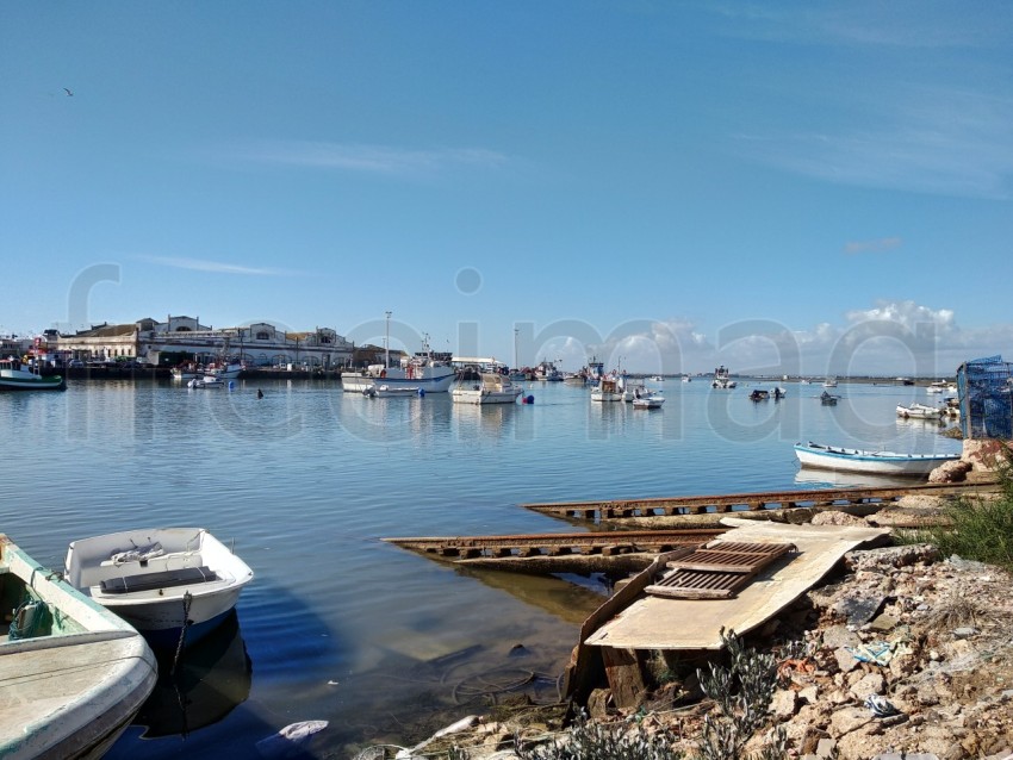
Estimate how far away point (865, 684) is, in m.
6.250
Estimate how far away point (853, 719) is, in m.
5.539
